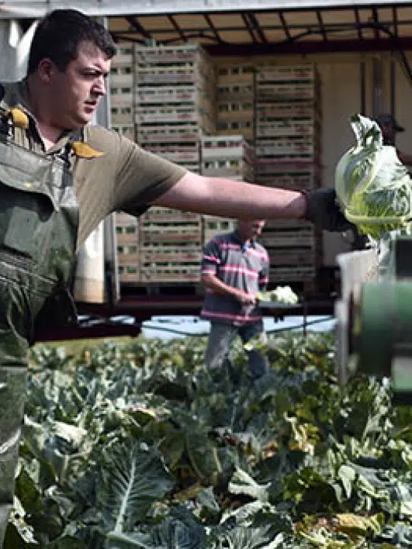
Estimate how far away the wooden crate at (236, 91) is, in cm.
1103.9
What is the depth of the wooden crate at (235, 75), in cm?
1109.4
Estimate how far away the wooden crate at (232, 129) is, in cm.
1100.0
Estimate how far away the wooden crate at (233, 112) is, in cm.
1100.8
